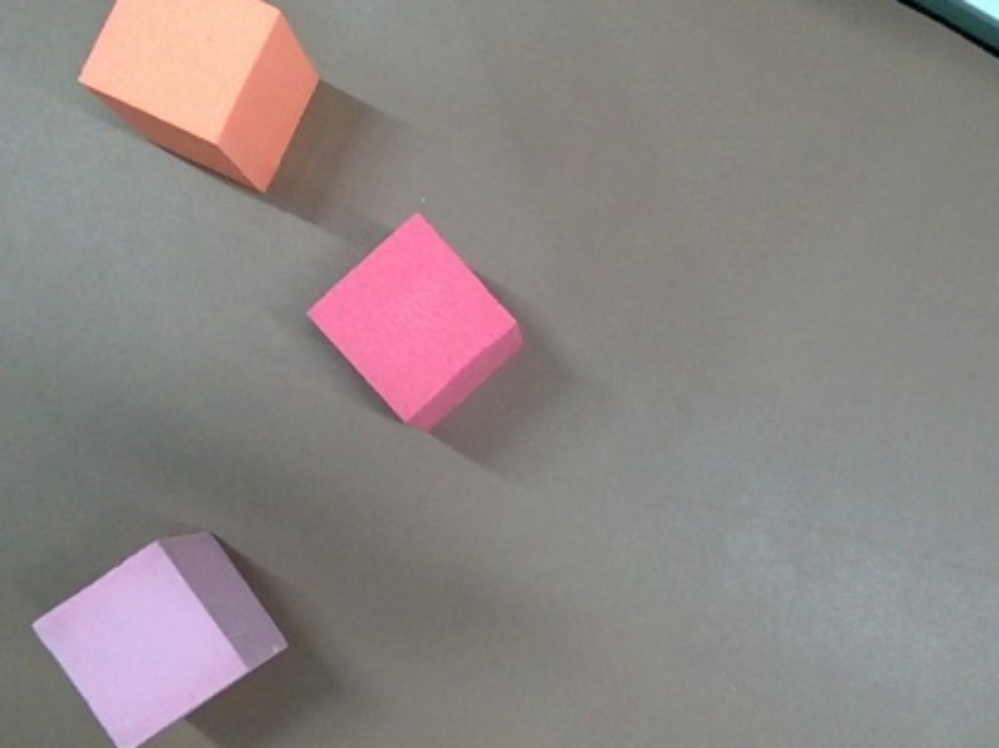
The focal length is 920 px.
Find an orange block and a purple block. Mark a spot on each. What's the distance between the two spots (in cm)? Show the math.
Orange block: pixel (200, 65), depth ≈ 35.7 cm
Purple block: pixel (169, 628), depth ≈ 35.7 cm
Gap in the image plane ≈ 22.1 cm
Depth gap = 35.7 − 35.7 = 0.0 cm
Distance = √(gap in the image plane² + depth gap²) = √(22.1² + 0.0²) = 22.1 cm
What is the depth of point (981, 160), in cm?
43.3
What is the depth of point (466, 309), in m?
0.364
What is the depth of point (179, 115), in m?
0.357
